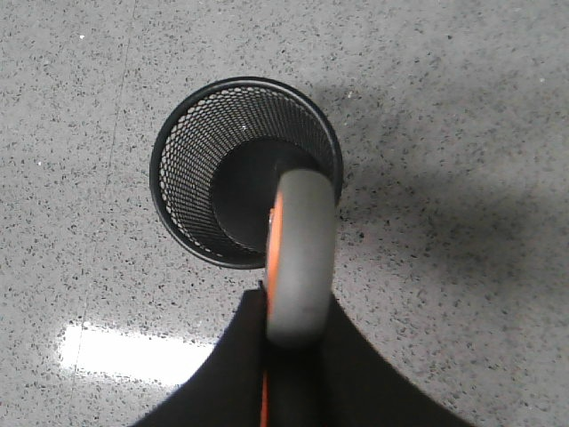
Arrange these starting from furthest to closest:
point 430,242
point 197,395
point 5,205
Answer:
point 5,205 > point 430,242 > point 197,395

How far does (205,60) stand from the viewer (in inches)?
12.19

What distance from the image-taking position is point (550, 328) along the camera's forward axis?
10.56 inches

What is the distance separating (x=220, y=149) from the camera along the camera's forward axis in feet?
0.91

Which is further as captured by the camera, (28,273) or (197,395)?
(28,273)

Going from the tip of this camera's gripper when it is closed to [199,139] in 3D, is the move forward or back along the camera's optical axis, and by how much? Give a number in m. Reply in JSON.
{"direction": "forward", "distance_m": 0.121}

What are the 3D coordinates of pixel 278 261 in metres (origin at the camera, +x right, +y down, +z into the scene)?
(-0.002, 0.010, 0.080)

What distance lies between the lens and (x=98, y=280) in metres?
0.29

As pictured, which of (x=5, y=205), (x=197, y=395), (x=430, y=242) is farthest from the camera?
(x=5, y=205)

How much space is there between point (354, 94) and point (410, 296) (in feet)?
0.46

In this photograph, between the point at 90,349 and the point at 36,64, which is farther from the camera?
the point at 36,64

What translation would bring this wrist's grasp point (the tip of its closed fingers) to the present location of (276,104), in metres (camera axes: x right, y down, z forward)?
(-0.006, -0.084, 0.110)

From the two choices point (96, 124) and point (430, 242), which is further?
point (96, 124)

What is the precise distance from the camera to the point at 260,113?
24.4 cm

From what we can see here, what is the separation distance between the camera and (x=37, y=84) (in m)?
0.32

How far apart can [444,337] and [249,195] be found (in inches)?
5.98

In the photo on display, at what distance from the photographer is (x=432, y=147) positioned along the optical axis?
28.9cm

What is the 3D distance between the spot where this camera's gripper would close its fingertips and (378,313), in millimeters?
174

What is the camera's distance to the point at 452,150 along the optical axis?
28.7 cm

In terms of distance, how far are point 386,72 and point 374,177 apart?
73mm

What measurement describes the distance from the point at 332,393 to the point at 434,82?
0.27 meters

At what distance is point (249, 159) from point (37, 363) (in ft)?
0.64

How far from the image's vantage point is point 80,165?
0.31m

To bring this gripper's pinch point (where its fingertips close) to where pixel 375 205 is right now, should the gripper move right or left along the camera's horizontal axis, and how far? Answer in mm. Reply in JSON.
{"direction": "right", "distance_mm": 57}

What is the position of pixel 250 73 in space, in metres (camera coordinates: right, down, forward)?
(-0.026, -0.092, 0.306)

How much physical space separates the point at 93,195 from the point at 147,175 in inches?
1.55

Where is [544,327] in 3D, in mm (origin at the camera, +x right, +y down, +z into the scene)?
(157, 75, 269)
